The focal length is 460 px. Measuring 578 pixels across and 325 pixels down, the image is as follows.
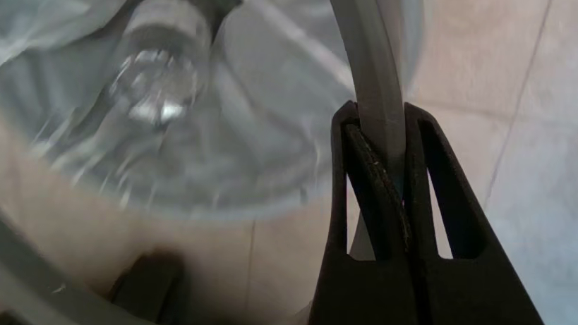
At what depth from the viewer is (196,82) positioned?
1.033 feet

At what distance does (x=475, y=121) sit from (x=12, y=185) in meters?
0.595

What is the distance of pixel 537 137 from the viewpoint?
53.7 cm

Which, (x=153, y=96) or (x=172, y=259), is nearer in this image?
(x=153, y=96)

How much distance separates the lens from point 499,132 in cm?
54.2

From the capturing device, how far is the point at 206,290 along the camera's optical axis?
702 millimetres

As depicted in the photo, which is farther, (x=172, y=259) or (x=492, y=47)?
(x=172, y=259)

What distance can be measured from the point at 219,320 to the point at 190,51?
1.693 ft

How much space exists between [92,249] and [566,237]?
65.8 cm

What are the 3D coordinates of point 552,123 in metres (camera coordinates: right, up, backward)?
(0.331, 0.048, -0.525)

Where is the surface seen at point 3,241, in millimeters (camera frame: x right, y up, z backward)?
(-133, -37, -236)

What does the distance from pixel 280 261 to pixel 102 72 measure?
1.440ft

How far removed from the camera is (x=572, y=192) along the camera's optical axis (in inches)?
22.14

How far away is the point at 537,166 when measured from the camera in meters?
0.554

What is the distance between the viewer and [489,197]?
58.4 cm

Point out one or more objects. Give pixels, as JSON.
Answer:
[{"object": "clear bottle", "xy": [157, 71]}]

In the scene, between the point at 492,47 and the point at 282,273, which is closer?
the point at 492,47

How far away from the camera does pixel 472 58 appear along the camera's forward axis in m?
0.502
